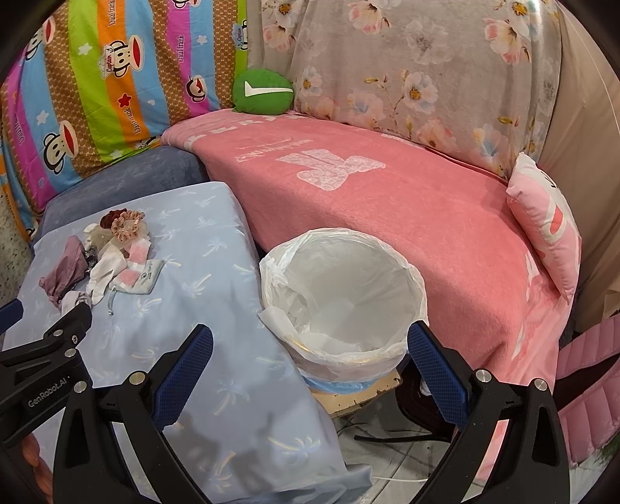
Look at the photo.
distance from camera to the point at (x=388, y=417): 81.1 centimeters
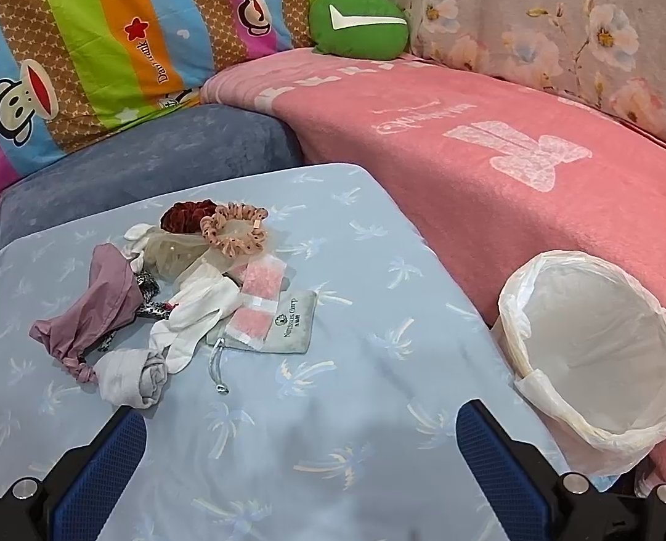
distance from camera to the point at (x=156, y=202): 56.6 centimeters
